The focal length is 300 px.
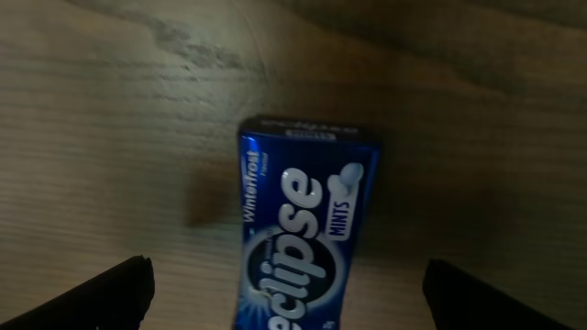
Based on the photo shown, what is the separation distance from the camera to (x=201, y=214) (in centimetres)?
10.9

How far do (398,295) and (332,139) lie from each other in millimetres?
76

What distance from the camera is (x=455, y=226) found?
0.349ft

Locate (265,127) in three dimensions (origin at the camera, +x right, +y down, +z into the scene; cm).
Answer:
(-0.8, -1.1, 8.6)

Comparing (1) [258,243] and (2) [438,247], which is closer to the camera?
(1) [258,243]

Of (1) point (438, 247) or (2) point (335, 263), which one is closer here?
(2) point (335, 263)

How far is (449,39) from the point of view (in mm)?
87

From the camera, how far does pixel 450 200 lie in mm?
103

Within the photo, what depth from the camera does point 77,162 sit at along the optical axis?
0.105 meters

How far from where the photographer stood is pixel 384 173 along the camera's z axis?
0.101 metres

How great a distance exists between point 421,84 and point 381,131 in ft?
0.060

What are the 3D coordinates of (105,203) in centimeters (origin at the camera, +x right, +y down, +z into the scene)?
(-6.8, 1.3, 10.9)

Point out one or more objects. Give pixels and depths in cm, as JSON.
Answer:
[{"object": "blue mint box", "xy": [307, 228], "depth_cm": 8.3}]

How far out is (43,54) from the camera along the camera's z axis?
3.66 inches

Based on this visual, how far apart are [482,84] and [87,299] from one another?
0.397 feet

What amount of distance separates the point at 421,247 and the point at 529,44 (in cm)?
7.3

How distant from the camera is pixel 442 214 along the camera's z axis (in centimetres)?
10.5
